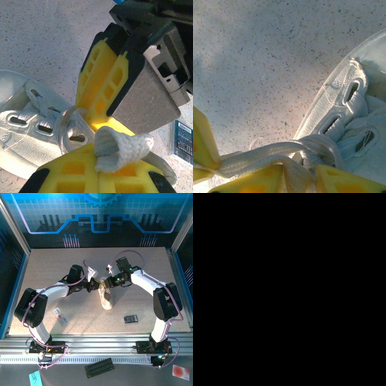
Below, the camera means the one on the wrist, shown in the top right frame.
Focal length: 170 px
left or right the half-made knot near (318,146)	right
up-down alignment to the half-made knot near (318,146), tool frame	up 0.1 inches
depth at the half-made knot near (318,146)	4.3 inches
